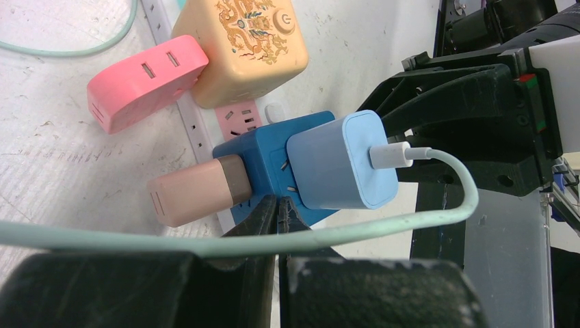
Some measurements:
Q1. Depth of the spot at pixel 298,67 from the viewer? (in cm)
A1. ~17.0 centimeters

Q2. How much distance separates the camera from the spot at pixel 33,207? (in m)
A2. ~0.160 meters

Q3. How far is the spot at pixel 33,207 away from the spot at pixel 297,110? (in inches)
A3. ~8.2 inches

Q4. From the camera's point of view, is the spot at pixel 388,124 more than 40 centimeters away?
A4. No

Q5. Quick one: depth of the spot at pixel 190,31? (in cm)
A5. ~15.3 centimeters

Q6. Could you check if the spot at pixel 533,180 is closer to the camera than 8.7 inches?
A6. Yes

